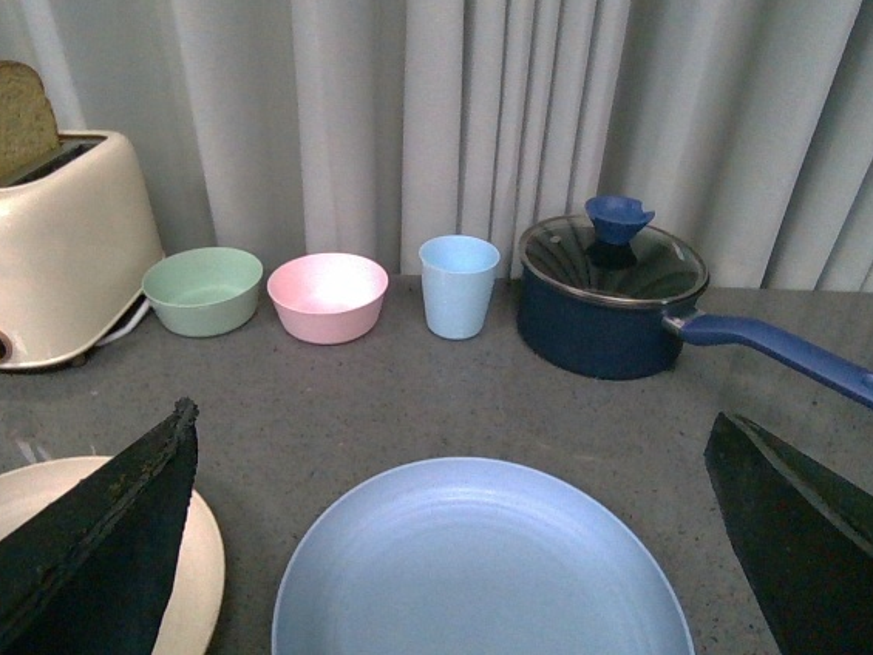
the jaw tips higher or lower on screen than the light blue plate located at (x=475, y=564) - Higher.
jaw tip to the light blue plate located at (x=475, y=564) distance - 32 centimeters.
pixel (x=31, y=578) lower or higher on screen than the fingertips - Lower.
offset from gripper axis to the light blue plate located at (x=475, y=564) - Right: 4 centimeters / down: 27 centimeters.
